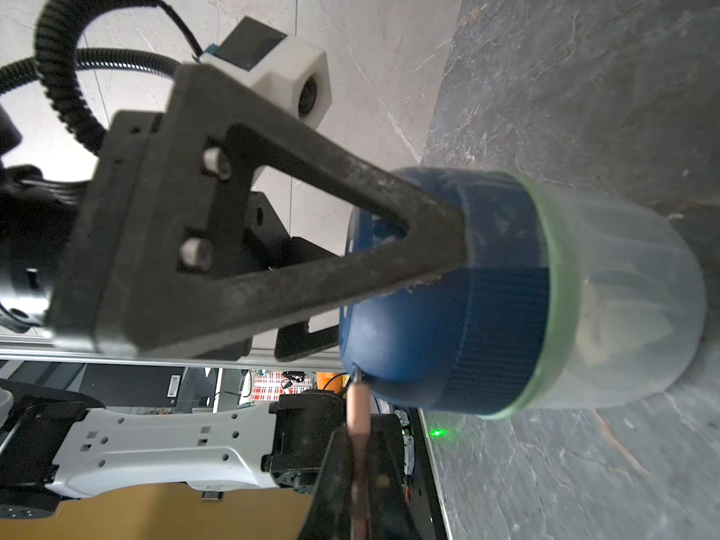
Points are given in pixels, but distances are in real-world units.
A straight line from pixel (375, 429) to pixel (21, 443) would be 378 mm long.
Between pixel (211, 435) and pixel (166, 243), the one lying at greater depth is pixel (211, 435).
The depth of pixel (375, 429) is 84 mm.
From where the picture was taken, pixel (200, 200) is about 71 mm away.
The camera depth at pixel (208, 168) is 73 mm.
